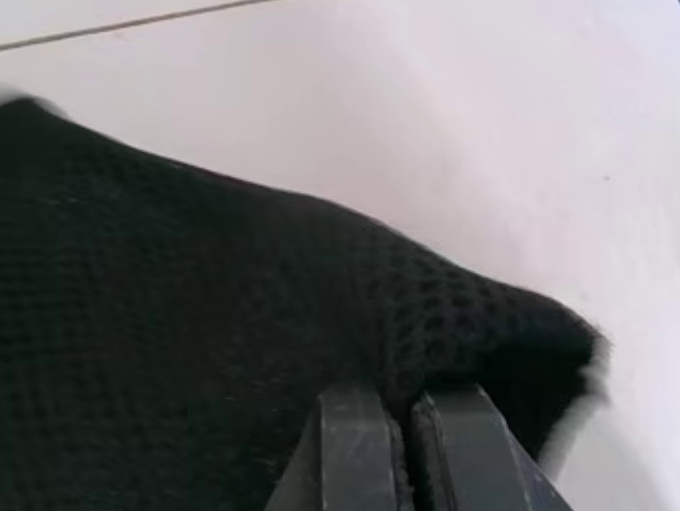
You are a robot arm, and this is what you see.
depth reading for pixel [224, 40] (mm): 274
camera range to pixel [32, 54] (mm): 219
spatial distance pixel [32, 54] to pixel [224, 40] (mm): 73
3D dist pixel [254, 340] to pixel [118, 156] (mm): 84
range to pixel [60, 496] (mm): 117
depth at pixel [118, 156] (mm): 181
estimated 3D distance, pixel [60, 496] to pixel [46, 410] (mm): 16
